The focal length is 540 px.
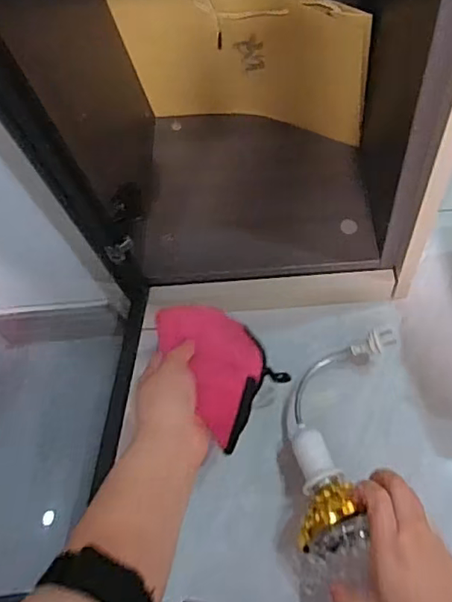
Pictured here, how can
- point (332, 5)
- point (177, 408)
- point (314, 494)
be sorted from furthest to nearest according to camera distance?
point (314, 494)
point (332, 5)
point (177, 408)

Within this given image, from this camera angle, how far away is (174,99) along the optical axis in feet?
2.337

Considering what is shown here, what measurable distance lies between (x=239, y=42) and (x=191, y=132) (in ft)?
0.585

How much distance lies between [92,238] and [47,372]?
271 millimetres

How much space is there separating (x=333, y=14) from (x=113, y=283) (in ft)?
1.226

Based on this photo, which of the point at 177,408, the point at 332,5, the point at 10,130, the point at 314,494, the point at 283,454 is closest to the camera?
the point at 10,130

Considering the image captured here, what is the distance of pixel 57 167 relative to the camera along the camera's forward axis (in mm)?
441

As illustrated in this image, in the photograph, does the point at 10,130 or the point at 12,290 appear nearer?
the point at 10,130

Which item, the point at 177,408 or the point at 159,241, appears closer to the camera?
the point at 177,408

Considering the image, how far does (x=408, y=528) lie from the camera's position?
1.608 ft

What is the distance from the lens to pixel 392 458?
623 mm

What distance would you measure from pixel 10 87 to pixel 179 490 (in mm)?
311

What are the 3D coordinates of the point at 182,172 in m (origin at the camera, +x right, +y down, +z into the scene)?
(-0.061, -0.183, 0.741)

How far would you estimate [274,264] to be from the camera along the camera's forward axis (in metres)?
0.695

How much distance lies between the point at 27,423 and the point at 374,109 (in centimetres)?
58.7

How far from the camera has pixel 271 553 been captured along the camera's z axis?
0.622 metres

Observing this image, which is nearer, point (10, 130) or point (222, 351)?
point (10, 130)

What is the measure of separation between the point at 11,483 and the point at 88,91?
1.594 ft

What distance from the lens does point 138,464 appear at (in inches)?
16.73

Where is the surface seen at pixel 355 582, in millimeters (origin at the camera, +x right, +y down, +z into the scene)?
(112, 230, 511)

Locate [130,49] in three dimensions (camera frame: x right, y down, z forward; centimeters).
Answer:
(-11.9, -31.3, 63.4)

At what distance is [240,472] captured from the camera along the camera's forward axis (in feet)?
2.134

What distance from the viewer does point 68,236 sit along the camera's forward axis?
1.724 ft
